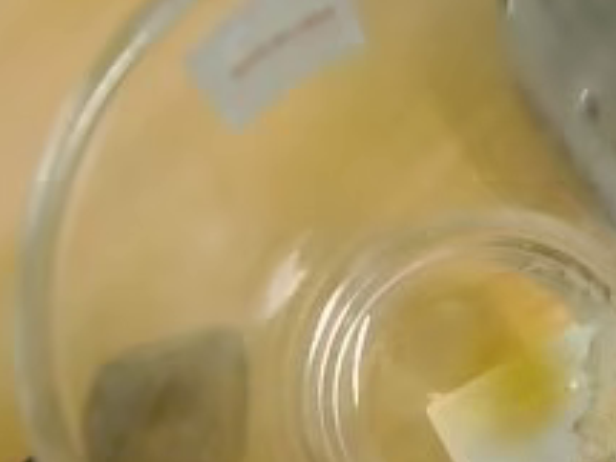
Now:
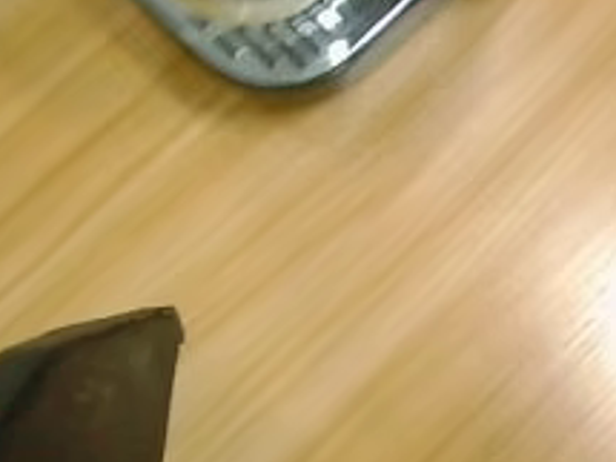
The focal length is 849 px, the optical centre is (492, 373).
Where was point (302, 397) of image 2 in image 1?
out of view
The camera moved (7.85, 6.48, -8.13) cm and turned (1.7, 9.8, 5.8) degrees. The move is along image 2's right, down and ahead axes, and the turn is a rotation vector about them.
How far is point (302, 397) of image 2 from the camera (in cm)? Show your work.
Same point in image 1: out of view, so can't triangulate
Depth by eye ≈ 26.7 cm
